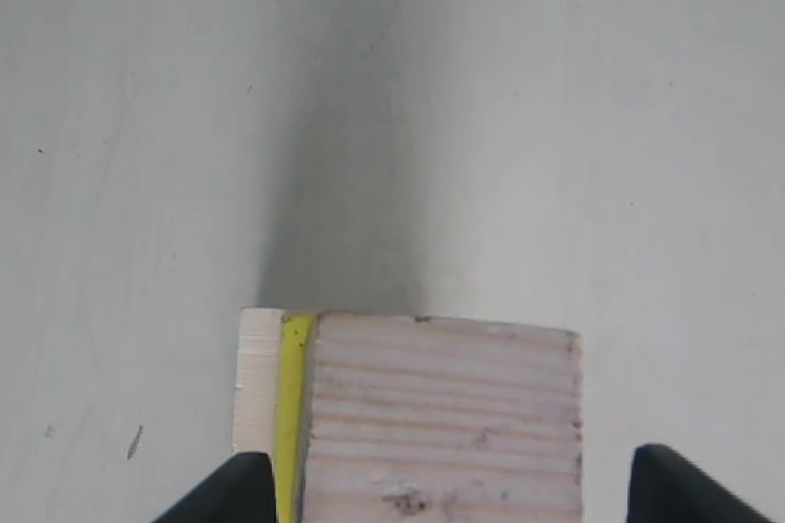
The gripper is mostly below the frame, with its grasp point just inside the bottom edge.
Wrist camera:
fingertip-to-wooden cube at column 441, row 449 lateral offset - left by 2 mm
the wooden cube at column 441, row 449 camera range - 121 mm
